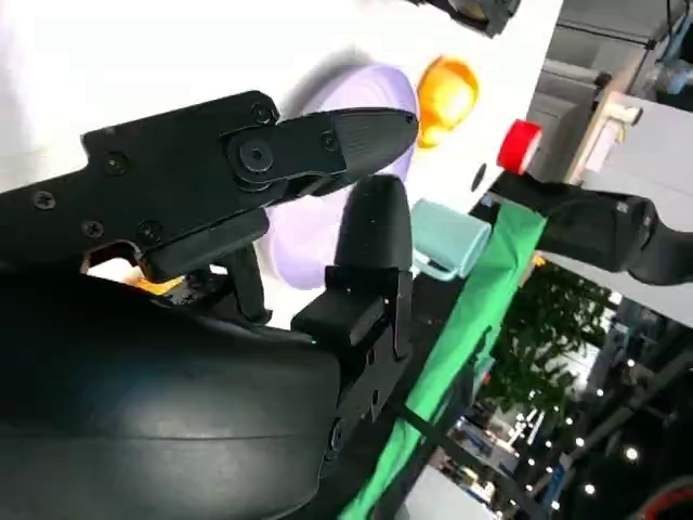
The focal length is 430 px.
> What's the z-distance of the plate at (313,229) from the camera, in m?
0.370
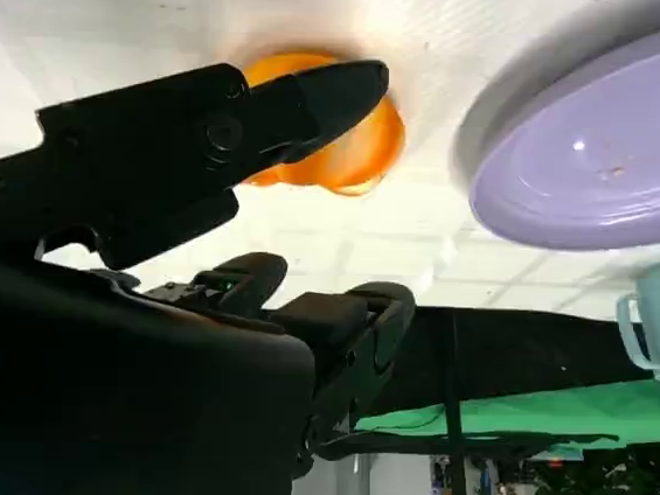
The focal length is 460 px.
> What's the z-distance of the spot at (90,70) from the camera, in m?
0.212
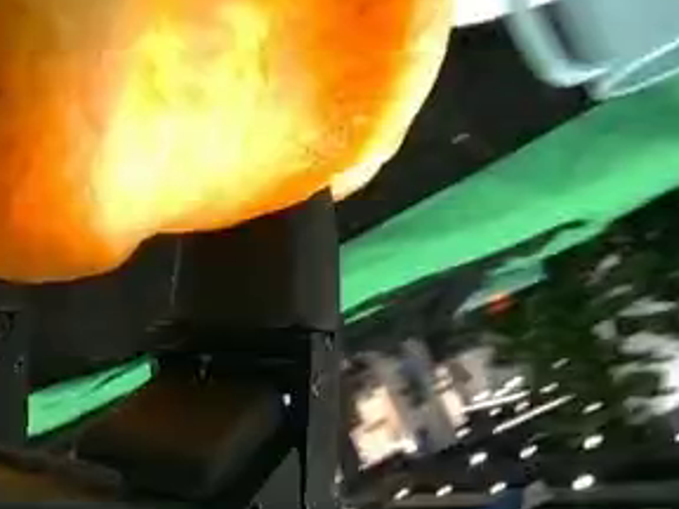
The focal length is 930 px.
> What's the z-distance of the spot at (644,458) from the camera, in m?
4.919
